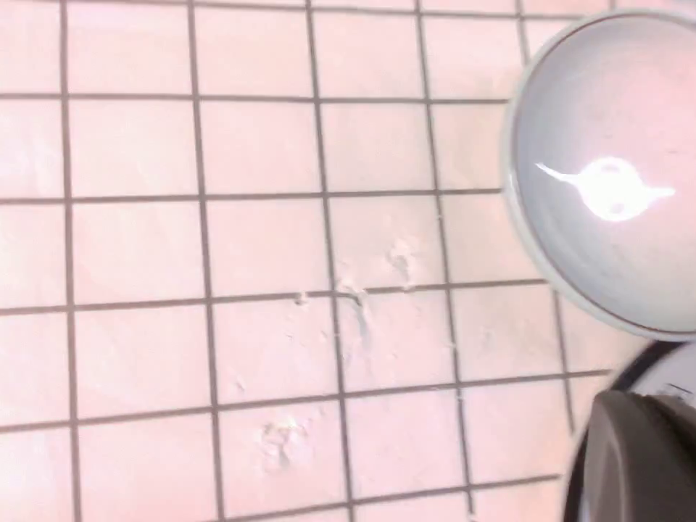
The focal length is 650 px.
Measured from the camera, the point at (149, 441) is 24.3 cm away.
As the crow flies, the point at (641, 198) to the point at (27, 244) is 25.1 cm.
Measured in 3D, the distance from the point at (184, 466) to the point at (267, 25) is 17.6 cm.
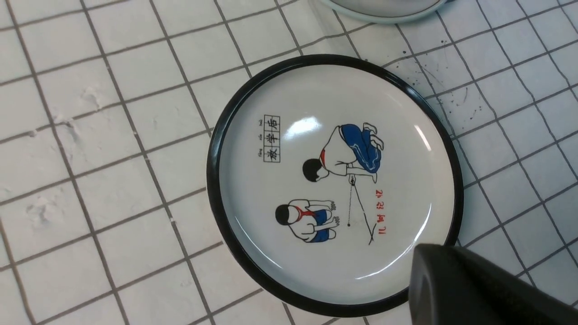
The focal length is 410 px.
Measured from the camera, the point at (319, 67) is 31.5 cm away.
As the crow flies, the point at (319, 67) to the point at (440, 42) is 13.2 cm.
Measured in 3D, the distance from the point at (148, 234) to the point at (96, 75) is 12.2 cm.
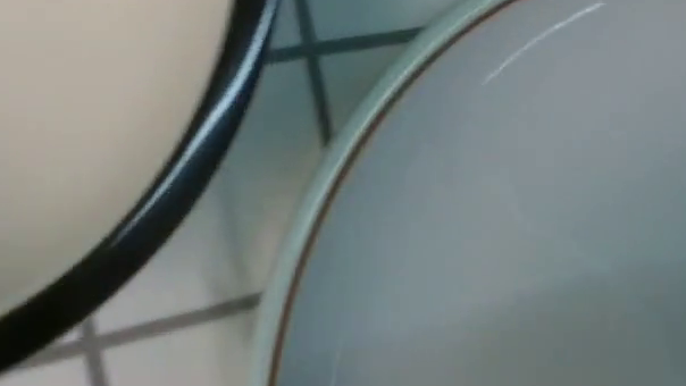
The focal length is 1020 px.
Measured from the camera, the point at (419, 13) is 18.1 cm away.
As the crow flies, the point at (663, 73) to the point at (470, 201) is 4.8 cm.
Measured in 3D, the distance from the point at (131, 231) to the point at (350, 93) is 7.6 cm.
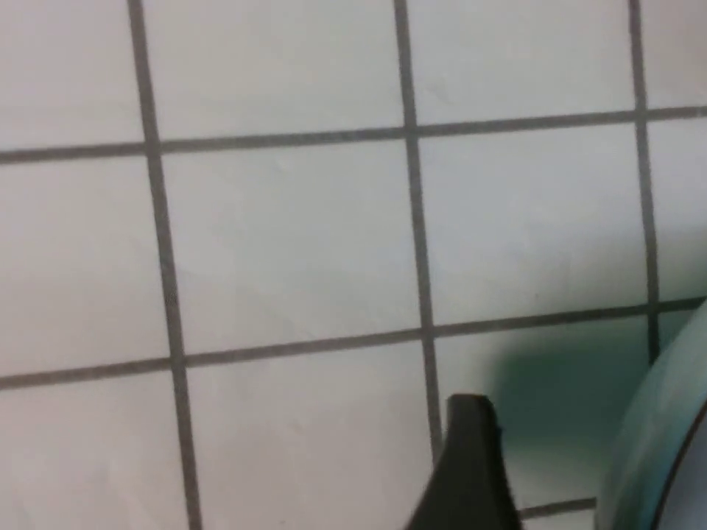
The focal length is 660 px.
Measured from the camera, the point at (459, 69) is 12.6 cm away.
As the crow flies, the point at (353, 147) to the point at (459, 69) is 2.5 cm.
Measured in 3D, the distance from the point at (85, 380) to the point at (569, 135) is 10.1 cm.
